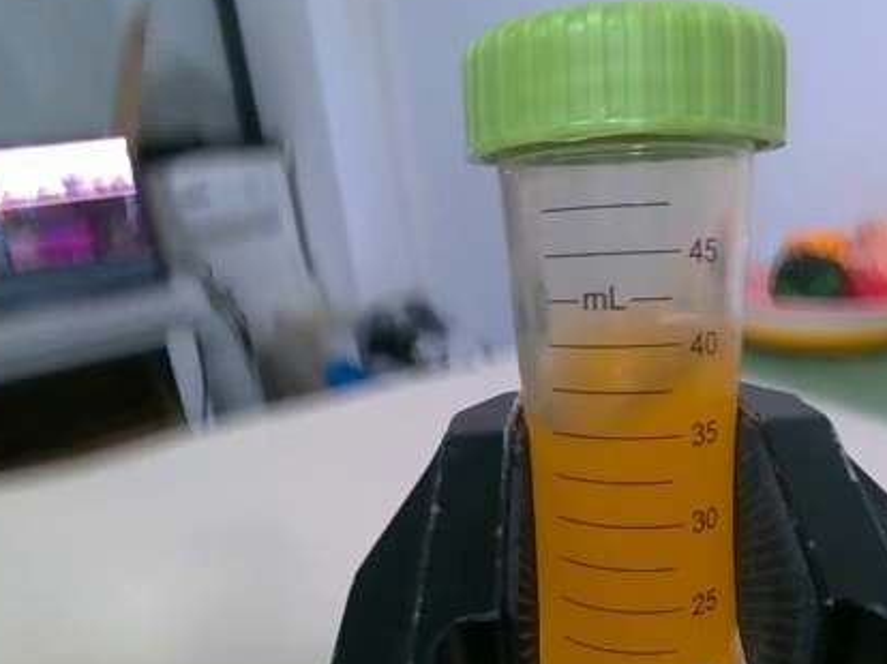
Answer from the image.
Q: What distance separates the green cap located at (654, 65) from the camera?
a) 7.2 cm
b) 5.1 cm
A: a
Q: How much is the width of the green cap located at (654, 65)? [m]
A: 0.011 m
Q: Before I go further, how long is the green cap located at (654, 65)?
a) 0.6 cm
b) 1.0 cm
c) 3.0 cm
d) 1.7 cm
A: c
